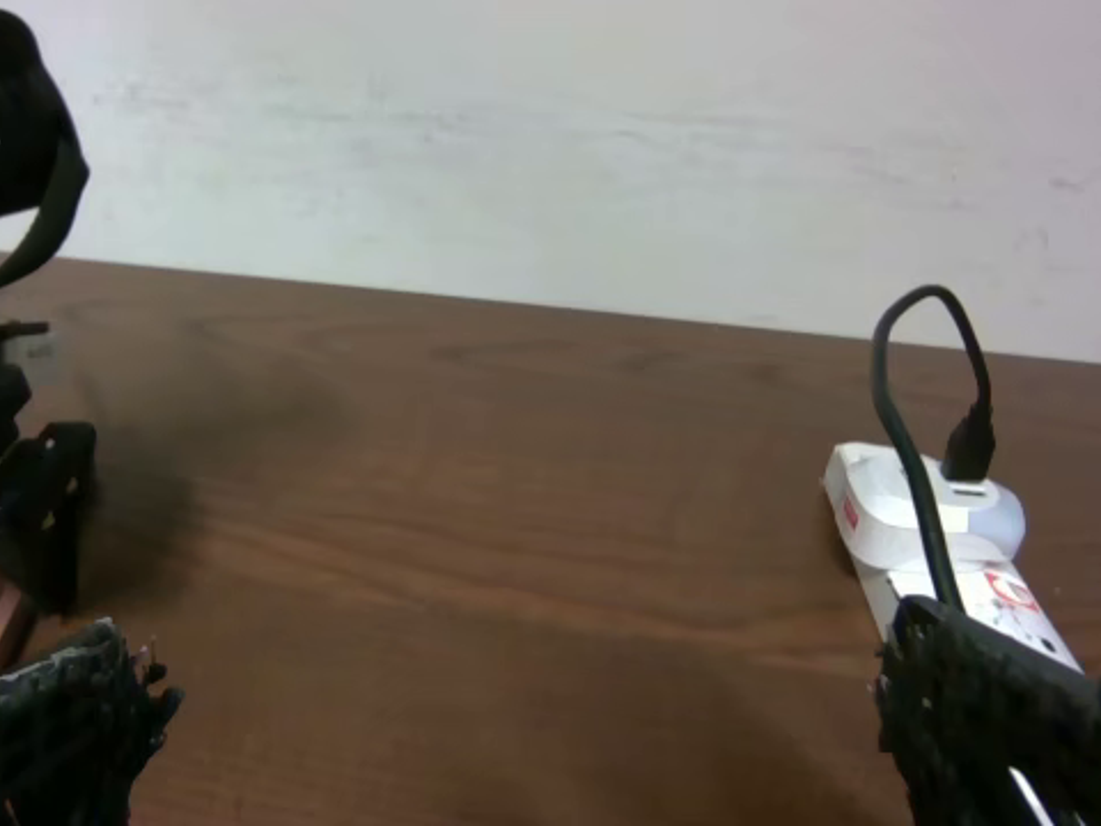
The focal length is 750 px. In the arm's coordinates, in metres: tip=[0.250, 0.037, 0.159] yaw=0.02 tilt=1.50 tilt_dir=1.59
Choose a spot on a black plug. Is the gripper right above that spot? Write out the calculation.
Black plug: pixel (973, 443)
Spot straight below the gripper: below the picture
Error right in the picture ≈ 0.216 m
Error up in the picture ≈ 0.215 m
Picture right, in the arm's axes = (cos(yaw), sin(yaw)) = (cos(0.02), sin(0.02)) = (1.000, 0.020)
Picture up, in the arm's axes = (-sin(yaw), cos(yaw)) = (-0.020, 1.000)
Move = error right * picture right + error up * picture up = 0.216 * (1.000, 0.020) + 0.215 * (-0.020, 1.000) = (0.212, 0.219) m
Goal = tip + move = (0.250, 0.037) + (0.212, 0.219) = (0.462, 0.256) m
Distance to move = sqrt(0.212^2 + 0.219^2) = 0.305 m
Lined up (within 0.02 m)? 0.305 >= 0.02, so no
